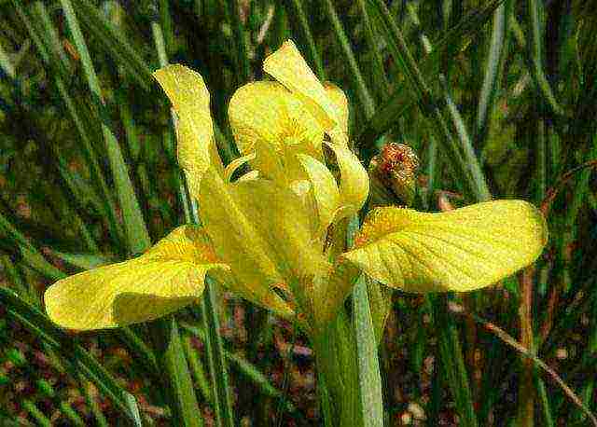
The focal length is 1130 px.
I'd like the distance from the camera to the yellow iris flower. Tell me briefly. -> Roughly 0.177 m.
From this vantage point, how far off is the spot at pixel (90,282)? Tell me briefly. -> Roughly 0.182 m from the viewpoint.
Report the depth value at the dried seed pod. Tell me briefly. -> Maybe 0.201 m.
At what distance from the camera does the yellow petal located at (449,245) appear? Tell me briefly. -> It's 0.173 m away.
